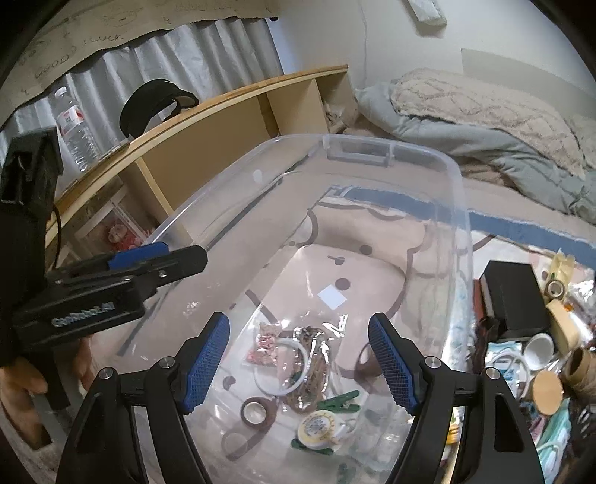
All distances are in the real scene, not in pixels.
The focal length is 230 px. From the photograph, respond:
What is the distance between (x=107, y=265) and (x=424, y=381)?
0.705 feet

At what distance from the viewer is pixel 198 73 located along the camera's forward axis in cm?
57.4

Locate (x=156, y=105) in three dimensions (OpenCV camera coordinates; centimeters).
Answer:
(-27.9, -29.3, 31.0)

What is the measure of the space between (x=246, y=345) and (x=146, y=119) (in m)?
0.461

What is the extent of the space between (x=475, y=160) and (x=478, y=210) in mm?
205

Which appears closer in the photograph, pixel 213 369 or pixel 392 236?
pixel 213 369

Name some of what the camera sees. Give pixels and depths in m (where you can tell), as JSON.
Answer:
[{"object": "clear plastic bin", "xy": [458, 194]}, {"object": "green clip", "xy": [341, 400], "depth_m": 0.226}, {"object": "white ring", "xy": [281, 369]}, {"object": "black box", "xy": [510, 294]}, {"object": "brown tape roll", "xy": [255, 410], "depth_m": 0.226}, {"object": "black cap", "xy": [153, 104], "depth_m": 0.328}]

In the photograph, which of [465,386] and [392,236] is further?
[392,236]

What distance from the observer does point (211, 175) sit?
72.9 cm

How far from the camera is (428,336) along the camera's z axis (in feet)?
0.855

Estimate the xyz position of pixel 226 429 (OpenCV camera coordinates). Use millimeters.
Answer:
(-95, 223, 224)

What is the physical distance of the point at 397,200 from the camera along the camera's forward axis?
46.1cm

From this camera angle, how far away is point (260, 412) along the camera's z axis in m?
0.224

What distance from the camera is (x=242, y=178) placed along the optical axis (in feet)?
0.901

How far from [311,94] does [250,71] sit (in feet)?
1.040

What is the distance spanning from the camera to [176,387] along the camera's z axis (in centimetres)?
6.2

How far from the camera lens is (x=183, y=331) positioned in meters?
0.362

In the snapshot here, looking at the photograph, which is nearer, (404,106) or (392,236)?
(392,236)
